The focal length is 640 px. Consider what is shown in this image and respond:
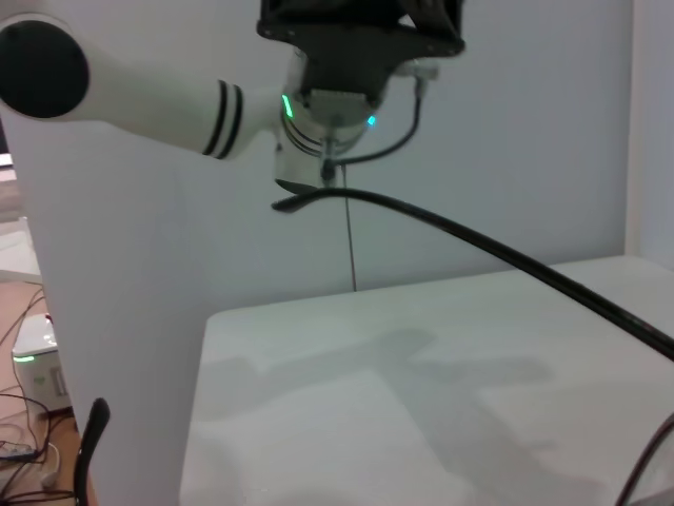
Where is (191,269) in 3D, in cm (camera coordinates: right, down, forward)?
(-18.8, 1.8, 78.4)

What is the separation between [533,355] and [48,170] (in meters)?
0.561

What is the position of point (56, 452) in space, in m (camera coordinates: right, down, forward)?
(-0.687, 0.473, 1.538)

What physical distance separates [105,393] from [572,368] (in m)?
0.561

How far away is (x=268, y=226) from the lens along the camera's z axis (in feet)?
2.617

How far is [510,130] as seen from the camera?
819mm

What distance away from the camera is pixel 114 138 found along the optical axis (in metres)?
0.743

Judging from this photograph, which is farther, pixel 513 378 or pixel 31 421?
pixel 31 421

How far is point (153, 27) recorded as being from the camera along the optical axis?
710 mm

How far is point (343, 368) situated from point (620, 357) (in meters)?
0.254

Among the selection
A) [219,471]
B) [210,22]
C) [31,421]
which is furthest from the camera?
[31,421]

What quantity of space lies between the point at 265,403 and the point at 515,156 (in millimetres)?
474

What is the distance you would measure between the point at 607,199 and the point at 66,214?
689mm

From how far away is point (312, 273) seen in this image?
0.820 metres

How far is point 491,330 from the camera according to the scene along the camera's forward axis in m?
0.660

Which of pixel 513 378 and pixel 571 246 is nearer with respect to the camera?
pixel 513 378

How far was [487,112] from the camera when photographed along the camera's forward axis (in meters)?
0.807

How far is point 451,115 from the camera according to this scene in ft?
2.625

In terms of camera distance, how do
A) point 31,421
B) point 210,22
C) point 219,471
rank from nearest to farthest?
1. point 219,471
2. point 210,22
3. point 31,421

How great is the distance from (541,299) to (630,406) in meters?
0.225

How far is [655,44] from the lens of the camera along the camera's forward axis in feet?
2.497

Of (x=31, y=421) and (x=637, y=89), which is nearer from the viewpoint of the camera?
(x=637, y=89)

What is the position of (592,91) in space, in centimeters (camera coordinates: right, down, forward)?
(31.6, -20.8, 81.9)
